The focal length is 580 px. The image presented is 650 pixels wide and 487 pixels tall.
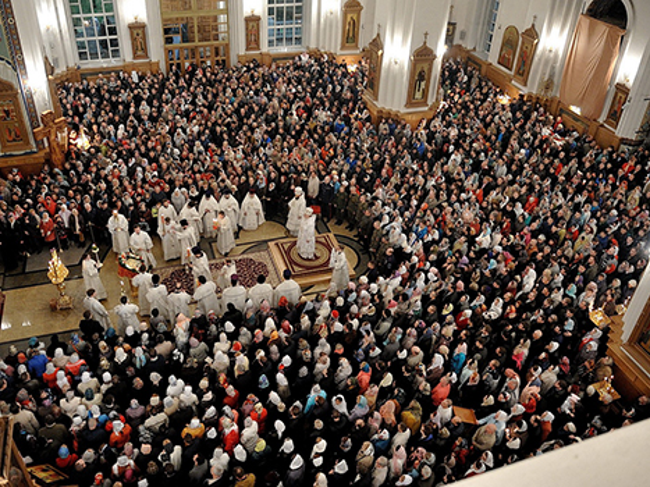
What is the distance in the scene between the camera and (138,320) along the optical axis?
33.8ft

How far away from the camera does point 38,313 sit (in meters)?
10.8

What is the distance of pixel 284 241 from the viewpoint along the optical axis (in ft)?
43.4

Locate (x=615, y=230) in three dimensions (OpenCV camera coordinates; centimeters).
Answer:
(605, -28, 1222)

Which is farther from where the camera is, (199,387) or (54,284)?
(54,284)

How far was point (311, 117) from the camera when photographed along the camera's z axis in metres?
17.6

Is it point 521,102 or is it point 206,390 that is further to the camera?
point 521,102

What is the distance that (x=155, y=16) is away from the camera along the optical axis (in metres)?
20.2

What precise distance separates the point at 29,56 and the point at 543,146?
13.1 metres

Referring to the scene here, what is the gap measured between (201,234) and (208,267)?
7.22ft

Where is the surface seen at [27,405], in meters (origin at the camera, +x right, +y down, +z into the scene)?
(-4.01, 2.18, 7.65)

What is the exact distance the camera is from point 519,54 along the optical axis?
19.6 m

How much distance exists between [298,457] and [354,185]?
24.6ft

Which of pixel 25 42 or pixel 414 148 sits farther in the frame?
pixel 414 148

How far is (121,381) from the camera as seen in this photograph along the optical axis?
27.0 feet

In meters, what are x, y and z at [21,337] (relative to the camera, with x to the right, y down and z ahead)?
(-5.50, 1.70, 10.29)

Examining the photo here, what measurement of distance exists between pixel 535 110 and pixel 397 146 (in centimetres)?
558

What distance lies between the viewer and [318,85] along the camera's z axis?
1938 centimetres

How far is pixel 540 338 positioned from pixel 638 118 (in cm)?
967

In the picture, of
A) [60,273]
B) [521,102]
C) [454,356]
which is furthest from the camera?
[521,102]

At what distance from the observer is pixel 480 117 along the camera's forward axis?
56.6 ft

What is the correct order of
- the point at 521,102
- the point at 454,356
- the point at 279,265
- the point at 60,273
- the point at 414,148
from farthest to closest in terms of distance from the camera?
the point at 521,102, the point at 414,148, the point at 279,265, the point at 60,273, the point at 454,356

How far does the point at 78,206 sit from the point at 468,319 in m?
8.35
